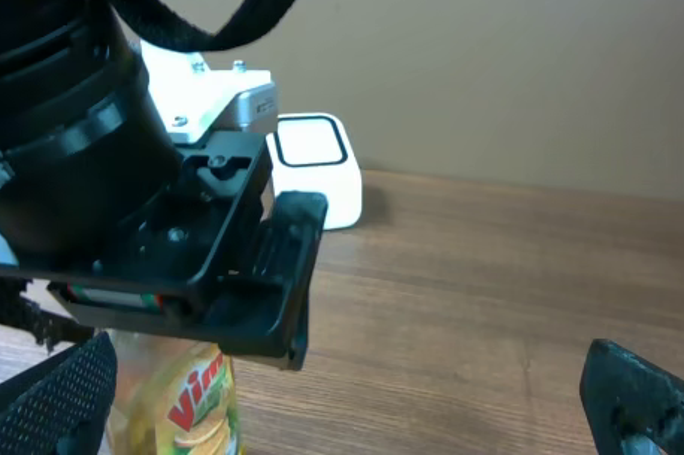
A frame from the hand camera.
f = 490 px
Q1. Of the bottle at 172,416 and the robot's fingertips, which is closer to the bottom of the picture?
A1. The bottle at 172,416 is nearer the bottom of the picture than the robot's fingertips.

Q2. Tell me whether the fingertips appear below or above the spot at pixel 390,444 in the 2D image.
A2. The fingertips appear above the spot at pixel 390,444 in the 2D image.

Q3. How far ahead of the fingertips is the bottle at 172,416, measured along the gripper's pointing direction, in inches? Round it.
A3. Roughly 3 inches ahead of the tips.

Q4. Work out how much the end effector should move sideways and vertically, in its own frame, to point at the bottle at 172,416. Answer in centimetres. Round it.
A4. Move 7 centimetres left and 10 centimetres down.

